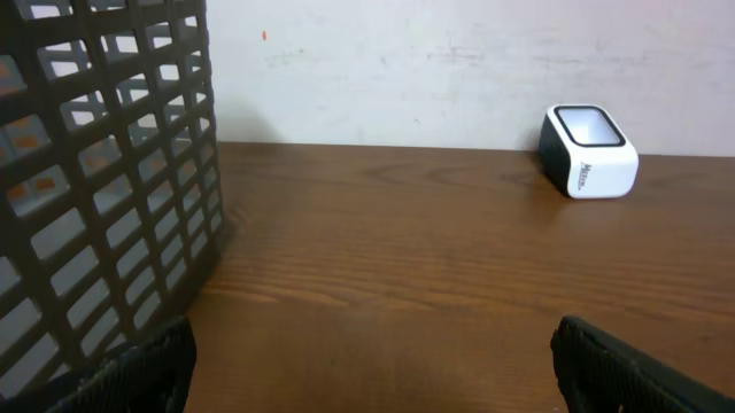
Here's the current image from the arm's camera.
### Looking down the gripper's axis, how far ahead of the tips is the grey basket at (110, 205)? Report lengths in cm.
Still 11.8 cm.

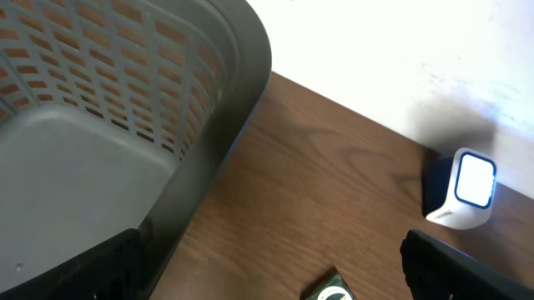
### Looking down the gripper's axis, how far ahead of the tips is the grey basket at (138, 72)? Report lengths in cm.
Still 17.9 cm.

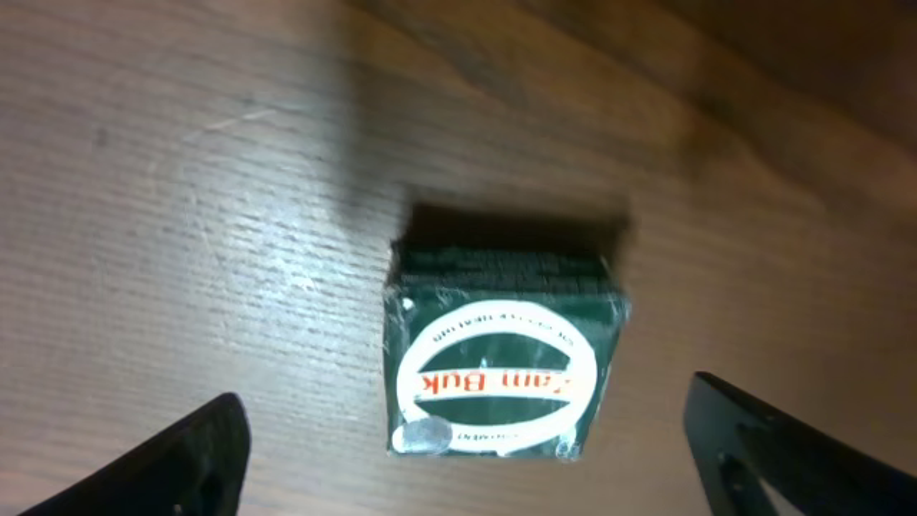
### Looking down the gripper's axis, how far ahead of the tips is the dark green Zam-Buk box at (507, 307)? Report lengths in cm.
Still 2.7 cm.

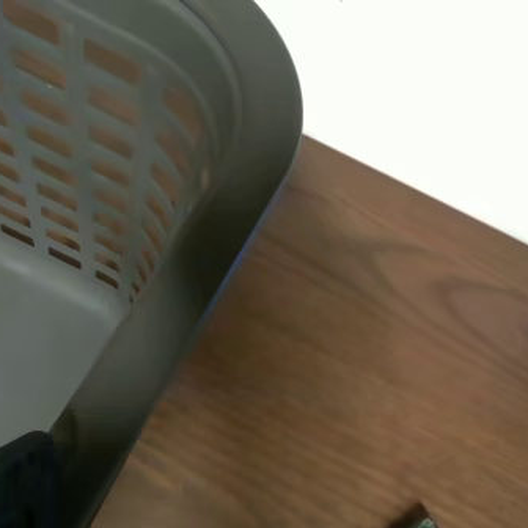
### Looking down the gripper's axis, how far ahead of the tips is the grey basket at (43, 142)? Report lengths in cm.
Still 18.5 cm.

